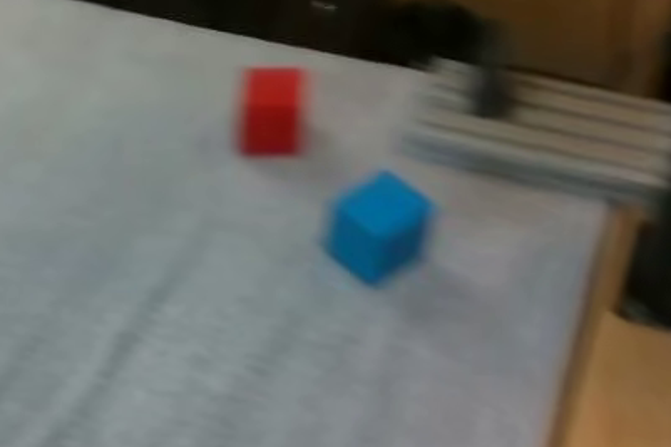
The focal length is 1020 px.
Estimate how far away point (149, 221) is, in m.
0.50
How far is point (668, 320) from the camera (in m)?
0.48
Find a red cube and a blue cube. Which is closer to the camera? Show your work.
Red cube: at (270, 111), depth ≈ 53.4 cm
Blue cube: at (377, 225), depth ≈ 47.2 cm
Compare the depths: 47.2 < 53.4
Closer: blue cube
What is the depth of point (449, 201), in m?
0.52
